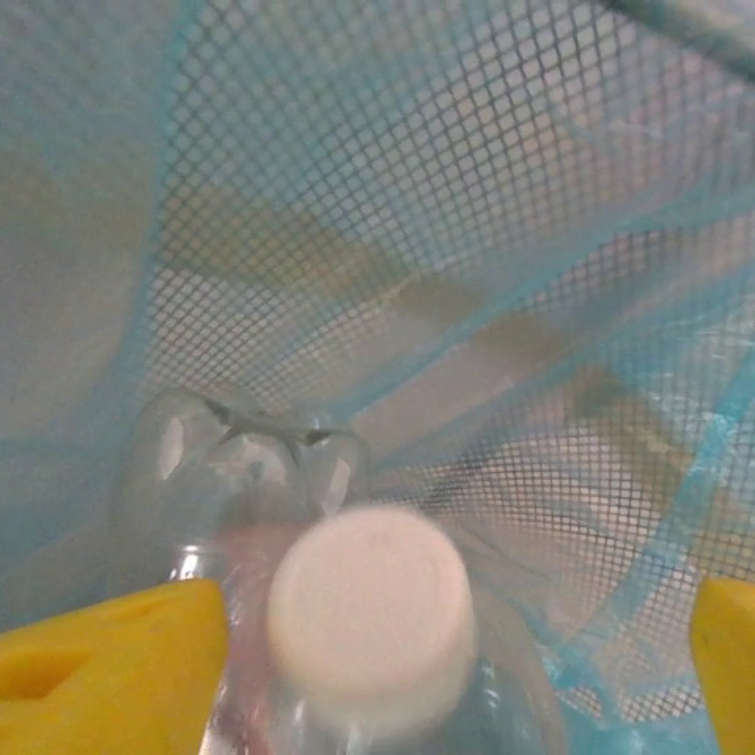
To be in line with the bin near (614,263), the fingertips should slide 1.4 inches to the right.
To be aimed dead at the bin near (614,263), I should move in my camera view up.
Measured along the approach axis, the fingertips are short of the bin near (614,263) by 2.7 inches.
